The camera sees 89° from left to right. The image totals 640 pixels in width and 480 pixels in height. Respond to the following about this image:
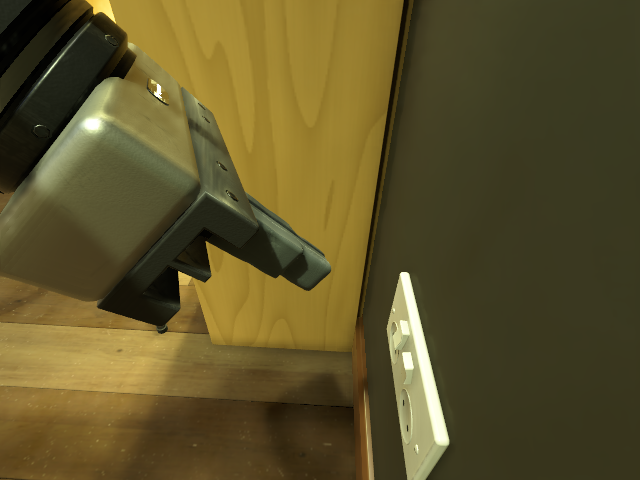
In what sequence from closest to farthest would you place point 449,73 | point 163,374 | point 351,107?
1. point 449,73
2. point 351,107
3. point 163,374

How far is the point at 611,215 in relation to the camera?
90mm

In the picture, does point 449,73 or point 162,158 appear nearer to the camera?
point 162,158

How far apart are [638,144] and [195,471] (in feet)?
2.128

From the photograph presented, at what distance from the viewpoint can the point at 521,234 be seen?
0.430 ft

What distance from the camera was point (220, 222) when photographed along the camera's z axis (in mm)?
88

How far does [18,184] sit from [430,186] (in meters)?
0.237

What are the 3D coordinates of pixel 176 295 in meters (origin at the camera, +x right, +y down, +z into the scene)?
(-0.046, 0.018, 0.104)

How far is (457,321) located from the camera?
0.189 m

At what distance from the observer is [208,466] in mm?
523

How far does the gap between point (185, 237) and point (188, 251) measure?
1.3 cm

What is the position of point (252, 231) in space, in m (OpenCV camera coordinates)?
(-0.019, -0.002, 0.093)

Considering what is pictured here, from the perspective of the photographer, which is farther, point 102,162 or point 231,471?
point 231,471

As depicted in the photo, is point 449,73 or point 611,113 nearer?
point 611,113

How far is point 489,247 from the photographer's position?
156 millimetres

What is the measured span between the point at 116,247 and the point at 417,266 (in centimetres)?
23.9

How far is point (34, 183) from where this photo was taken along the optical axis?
0.068 metres

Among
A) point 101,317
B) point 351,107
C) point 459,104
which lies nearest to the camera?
point 459,104

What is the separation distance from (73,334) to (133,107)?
83.3 cm

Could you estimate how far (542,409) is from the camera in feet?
0.373

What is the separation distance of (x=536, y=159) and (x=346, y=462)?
57.0 centimetres

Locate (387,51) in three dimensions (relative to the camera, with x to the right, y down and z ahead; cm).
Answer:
(7.2, -20.2, 34.8)

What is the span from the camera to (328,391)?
62.5 centimetres
